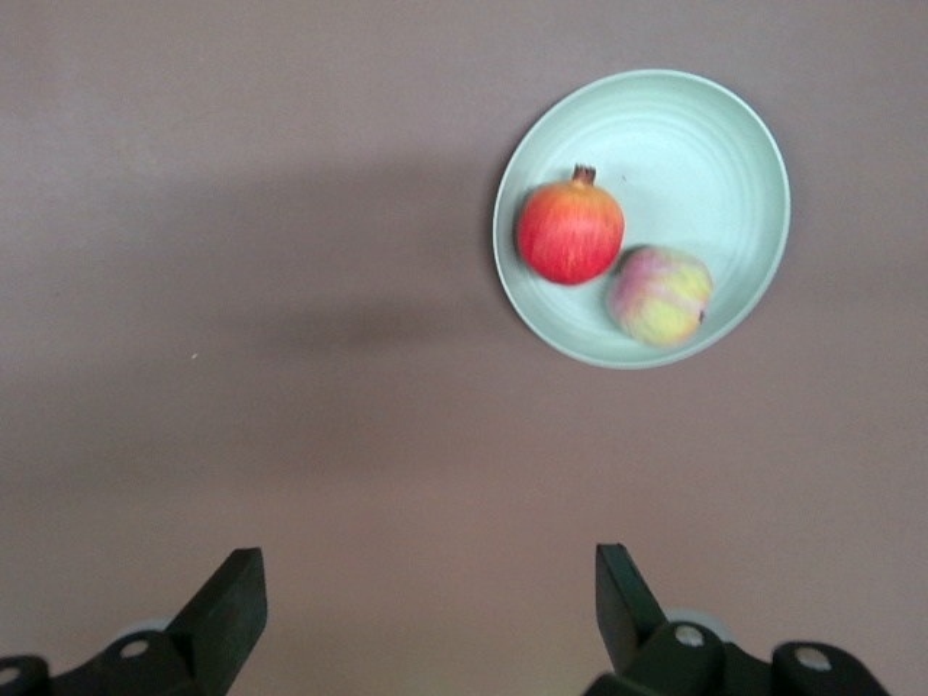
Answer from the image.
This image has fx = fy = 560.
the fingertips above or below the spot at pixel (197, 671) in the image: above
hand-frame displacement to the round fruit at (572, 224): right by 8 cm, up by 12 cm and forward by 24 cm
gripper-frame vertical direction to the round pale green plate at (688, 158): up
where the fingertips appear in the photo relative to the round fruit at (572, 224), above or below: below
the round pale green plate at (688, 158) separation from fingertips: 38 cm
